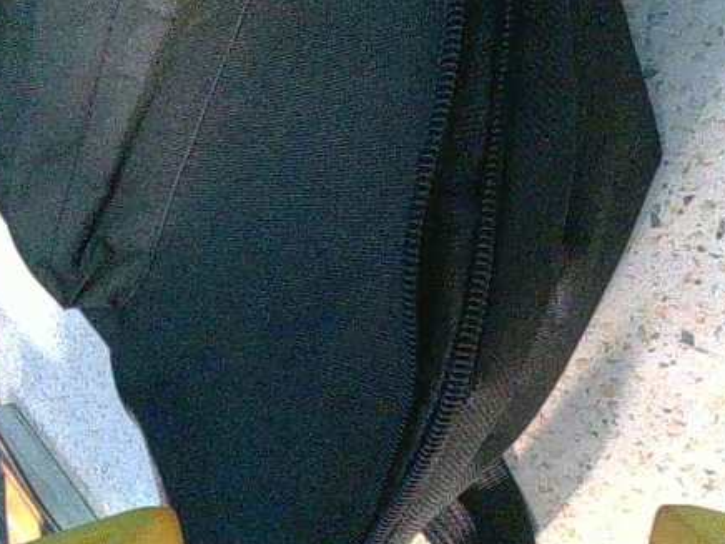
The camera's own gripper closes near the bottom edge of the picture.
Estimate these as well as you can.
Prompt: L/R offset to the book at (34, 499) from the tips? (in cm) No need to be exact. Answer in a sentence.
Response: I need to move sideways to line up with the book at (34, 499), and the move is 26 cm to the left.

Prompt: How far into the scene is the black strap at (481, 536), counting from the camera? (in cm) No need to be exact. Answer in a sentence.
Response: From the lens, the black strap at (481, 536) is about 21 cm away.

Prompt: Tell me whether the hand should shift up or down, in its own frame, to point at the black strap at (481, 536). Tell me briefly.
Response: Move the gripper down.

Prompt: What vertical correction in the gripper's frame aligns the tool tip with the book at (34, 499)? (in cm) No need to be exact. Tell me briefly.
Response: Go 25 cm down.

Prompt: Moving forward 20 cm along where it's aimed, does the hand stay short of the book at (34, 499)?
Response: yes

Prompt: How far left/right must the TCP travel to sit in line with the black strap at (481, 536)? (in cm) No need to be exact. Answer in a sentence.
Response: The off-center distance of the black strap at (481, 536) from the gripper centerline is 2 cm to the right.

